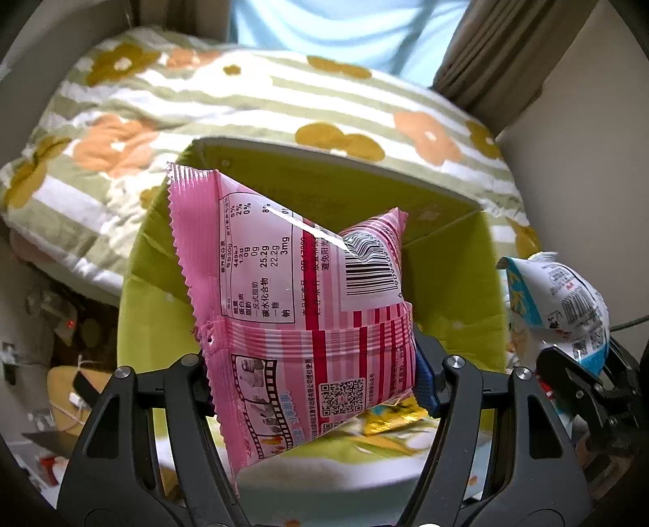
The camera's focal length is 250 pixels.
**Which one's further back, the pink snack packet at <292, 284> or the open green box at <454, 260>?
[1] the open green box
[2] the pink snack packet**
[1] the open green box

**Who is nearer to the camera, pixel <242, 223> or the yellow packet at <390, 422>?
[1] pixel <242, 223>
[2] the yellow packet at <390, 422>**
[1] pixel <242, 223>

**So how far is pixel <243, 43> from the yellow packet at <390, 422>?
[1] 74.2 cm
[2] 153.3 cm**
[2] 153.3 cm

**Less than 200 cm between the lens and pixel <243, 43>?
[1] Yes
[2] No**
[1] Yes

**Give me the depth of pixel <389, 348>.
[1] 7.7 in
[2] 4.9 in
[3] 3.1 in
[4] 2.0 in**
[3] 3.1 in

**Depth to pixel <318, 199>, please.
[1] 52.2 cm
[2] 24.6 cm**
[2] 24.6 cm

